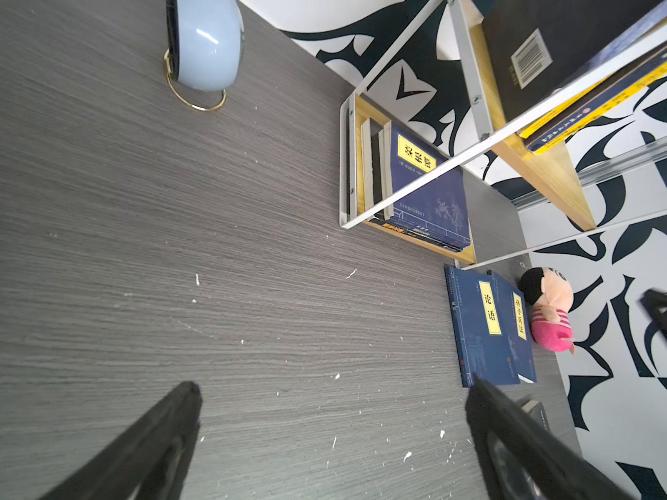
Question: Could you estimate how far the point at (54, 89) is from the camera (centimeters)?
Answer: 22.2 cm.

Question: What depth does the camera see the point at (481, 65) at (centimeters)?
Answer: 25.0 cm.

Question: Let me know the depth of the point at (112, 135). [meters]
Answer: 0.240 m.

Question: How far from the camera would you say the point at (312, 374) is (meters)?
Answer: 0.298 m.

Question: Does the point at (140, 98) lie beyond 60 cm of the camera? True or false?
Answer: False.

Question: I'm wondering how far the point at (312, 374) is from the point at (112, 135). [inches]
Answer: 11.1 in.

